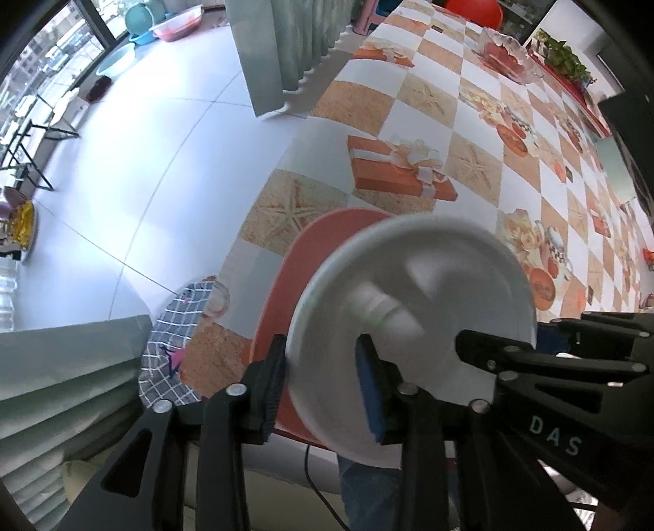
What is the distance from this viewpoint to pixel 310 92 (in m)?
0.809

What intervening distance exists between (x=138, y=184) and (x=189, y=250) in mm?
404

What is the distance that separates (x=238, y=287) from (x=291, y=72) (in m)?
0.910

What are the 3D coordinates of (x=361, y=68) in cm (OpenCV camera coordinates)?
(4.3, -22.6, 19.8)

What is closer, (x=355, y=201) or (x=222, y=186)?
(x=355, y=201)

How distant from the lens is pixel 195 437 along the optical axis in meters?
0.066

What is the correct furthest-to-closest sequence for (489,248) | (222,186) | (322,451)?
(222,186)
(322,451)
(489,248)

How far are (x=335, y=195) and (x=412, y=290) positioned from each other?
0.307 ft

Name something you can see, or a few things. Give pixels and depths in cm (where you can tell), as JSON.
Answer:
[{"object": "white bowl", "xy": [413, 311], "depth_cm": 13.6}, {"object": "table", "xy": [470, 123], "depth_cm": 20.1}, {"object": "glass dish", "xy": [503, 53]}, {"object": "orange-red plate", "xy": [294, 286], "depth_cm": 13.6}, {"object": "grey checked cloth", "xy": [180, 327], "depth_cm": 59.6}]

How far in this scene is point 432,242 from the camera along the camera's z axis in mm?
109

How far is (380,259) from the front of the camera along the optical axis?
0.120 m

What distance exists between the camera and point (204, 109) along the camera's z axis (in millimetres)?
784

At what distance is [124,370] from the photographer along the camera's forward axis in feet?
1.701

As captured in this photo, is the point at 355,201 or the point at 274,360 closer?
the point at 274,360

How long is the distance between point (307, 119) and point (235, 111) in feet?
2.796

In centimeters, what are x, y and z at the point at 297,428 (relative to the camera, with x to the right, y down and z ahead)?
(-1.3, 8.4, 12.3)

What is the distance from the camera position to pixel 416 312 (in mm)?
136

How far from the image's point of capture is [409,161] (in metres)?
0.189
